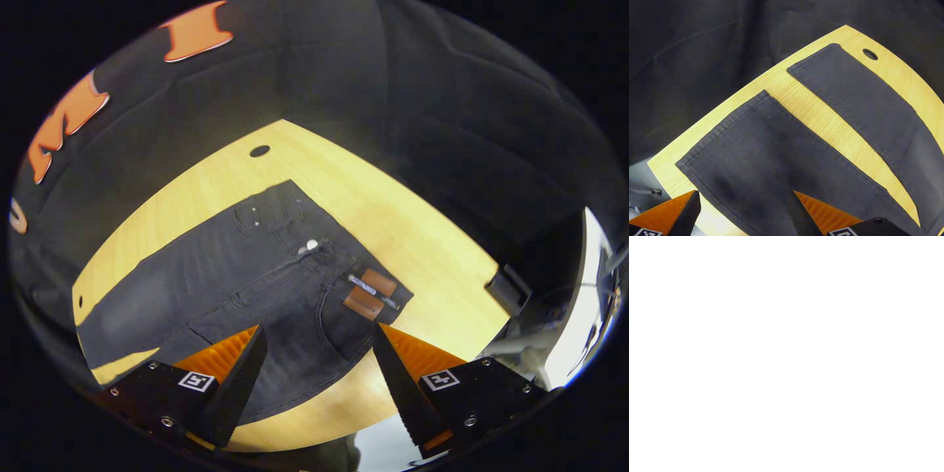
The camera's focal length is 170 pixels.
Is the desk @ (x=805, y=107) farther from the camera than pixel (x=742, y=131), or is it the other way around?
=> the desk @ (x=805, y=107)
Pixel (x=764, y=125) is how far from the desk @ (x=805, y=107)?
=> 9.2 centimeters
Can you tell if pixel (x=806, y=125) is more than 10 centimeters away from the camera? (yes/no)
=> yes
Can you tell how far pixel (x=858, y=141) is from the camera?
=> 31.4 centimeters
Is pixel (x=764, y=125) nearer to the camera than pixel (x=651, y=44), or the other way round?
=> pixel (x=764, y=125)
